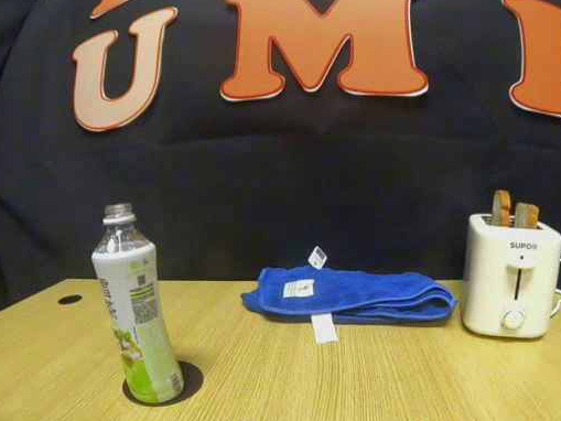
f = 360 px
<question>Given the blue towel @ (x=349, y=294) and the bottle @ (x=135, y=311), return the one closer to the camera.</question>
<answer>bottle</answer>
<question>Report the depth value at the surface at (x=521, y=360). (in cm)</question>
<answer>33.0</answer>
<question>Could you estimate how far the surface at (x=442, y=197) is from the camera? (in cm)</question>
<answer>66.4</answer>
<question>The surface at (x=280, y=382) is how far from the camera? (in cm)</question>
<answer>34.3</answer>
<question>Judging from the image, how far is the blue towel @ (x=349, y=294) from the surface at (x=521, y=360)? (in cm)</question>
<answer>30.2</answer>
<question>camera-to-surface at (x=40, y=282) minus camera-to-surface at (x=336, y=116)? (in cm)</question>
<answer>17.8</answer>
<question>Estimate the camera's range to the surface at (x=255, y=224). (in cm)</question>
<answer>75.2</answer>
